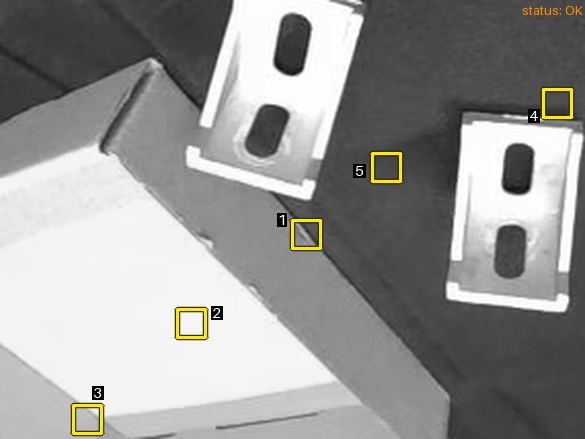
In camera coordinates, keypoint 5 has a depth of 26.2 cm.
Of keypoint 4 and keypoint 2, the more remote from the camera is keypoint 2.
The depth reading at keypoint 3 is 44.9 cm.
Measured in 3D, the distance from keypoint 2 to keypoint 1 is 9.1 cm.
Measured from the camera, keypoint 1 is 29.6 cm away.
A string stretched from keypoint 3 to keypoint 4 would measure 32.1 cm.
